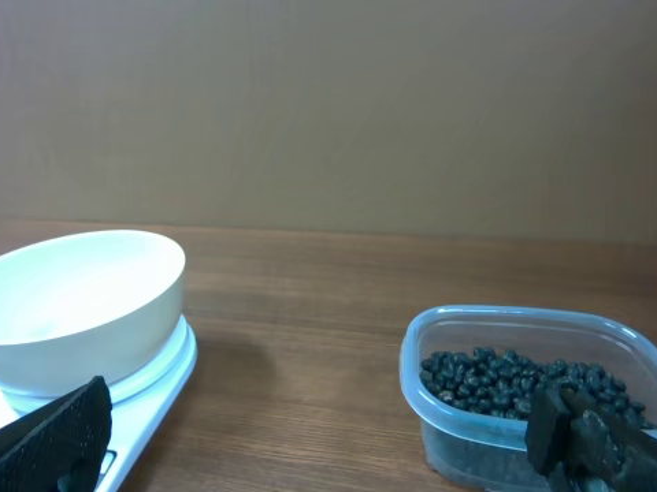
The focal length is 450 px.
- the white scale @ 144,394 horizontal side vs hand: Left.
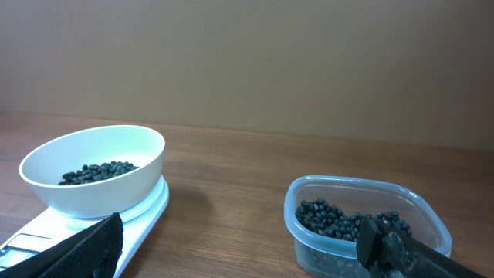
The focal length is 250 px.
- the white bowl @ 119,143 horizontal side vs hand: Left.
